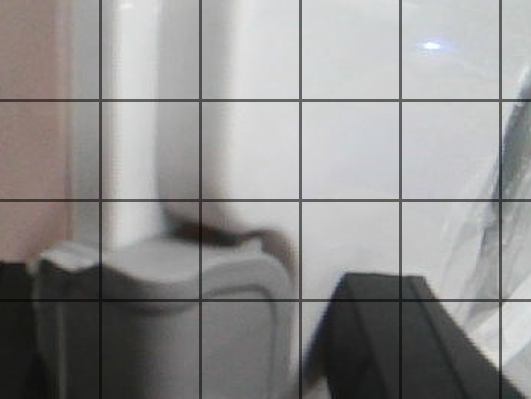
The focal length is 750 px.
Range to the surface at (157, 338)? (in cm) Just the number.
8.5

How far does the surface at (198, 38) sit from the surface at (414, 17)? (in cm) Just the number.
4.2

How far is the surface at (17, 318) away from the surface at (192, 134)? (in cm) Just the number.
3.2

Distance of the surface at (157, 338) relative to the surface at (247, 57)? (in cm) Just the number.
3.4

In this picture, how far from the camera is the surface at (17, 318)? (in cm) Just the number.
9.3

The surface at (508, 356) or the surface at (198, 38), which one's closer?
surface at (198, 38)

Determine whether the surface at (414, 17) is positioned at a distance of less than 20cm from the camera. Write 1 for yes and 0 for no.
1

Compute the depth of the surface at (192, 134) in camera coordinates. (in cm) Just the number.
8.9

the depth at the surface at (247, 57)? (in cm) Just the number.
8.7

